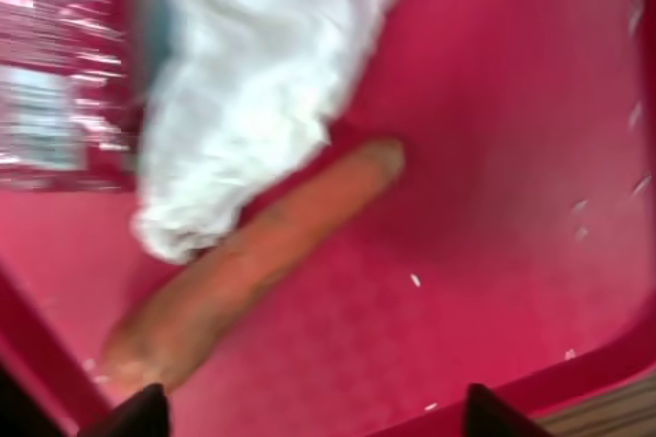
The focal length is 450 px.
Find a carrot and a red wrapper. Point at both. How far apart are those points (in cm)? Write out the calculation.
Carrot: pixel (250, 261), depth ≈ 16.1 cm
Red wrapper: pixel (30, 95), depth ≈ 12.0 cm
Offset in the image plane ≈ 7.1 cm
Depth offset = 16.1 - 12.0 = 4.1 cm
Total distance = √(offset in the image plane² + depth offset²) = √(7.1² + 4.1²) = 8.2 cm
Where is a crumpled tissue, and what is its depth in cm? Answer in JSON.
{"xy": [250, 111], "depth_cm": 14.2}
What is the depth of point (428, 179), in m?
0.179
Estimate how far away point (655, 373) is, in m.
0.235
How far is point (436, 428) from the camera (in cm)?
22.7
